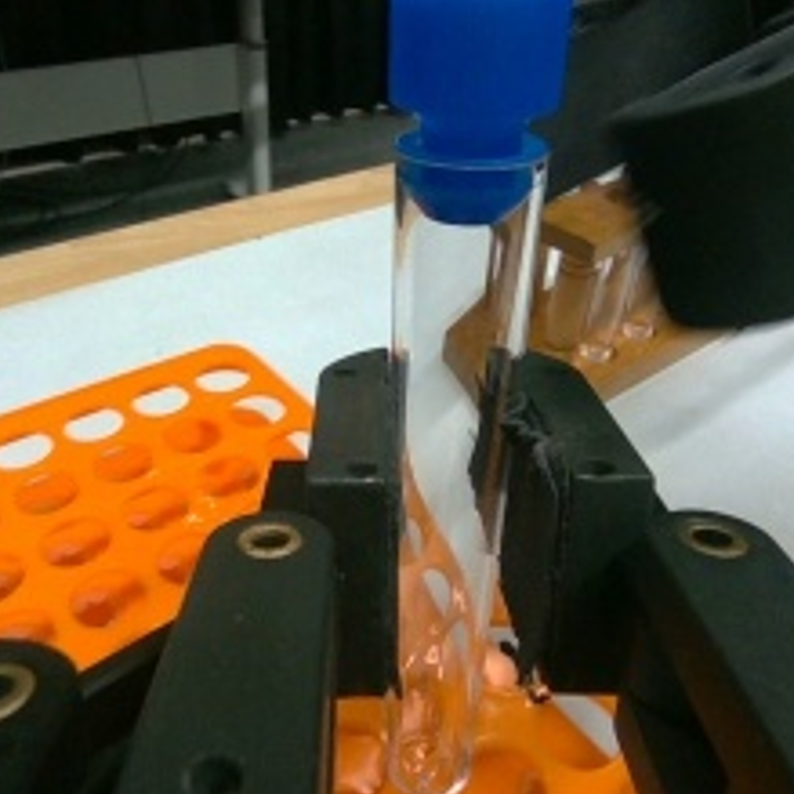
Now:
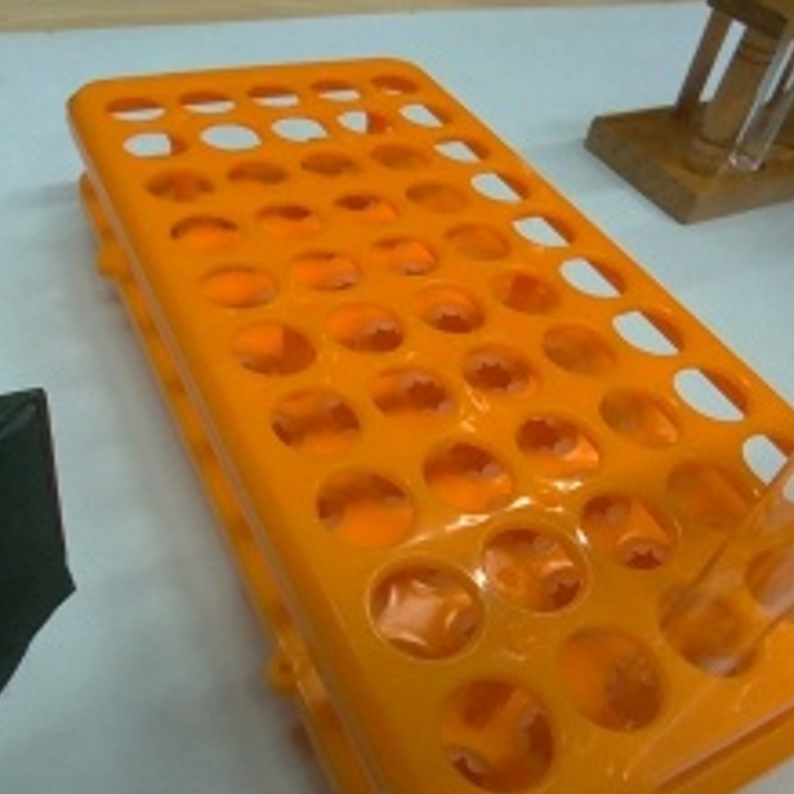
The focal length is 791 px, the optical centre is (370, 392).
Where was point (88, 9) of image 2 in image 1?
out of view
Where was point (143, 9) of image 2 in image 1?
out of view
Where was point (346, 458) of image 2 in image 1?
out of view
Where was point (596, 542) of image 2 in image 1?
out of view
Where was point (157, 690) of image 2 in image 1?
out of view
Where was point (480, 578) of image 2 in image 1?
out of view
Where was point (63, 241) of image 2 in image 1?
out of view
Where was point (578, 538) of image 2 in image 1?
out of view
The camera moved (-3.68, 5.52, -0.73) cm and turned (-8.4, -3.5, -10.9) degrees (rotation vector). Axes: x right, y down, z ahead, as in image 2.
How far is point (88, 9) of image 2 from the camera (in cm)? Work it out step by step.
In image 1: out of view, so can't triangulate
Depth by eye ≈ 44.3 cm
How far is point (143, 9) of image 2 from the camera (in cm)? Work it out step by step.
In image 1: out of view, so can't triangulate
Depth by eye ≈ 45.4 cm
